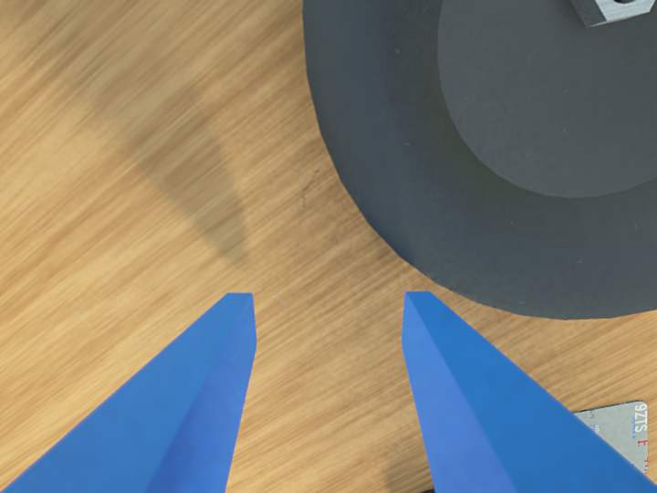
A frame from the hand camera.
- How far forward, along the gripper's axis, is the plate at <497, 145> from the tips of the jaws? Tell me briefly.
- Still 1.8 centimetres.
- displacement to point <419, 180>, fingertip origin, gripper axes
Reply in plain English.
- 2.4 centimetres to the right, 3.6 centimetres up and 1.1 centimetres forward from the fingertips.
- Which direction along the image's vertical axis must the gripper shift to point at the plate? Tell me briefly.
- Nudge it up.
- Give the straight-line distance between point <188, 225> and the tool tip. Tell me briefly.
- Something like 5.3 centimetres.
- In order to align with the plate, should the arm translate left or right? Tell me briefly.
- Should be right.
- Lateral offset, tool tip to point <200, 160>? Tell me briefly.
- Roughly 3.8 centimetres to the left.
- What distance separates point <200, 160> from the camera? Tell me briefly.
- Around 11.7 centimetres.
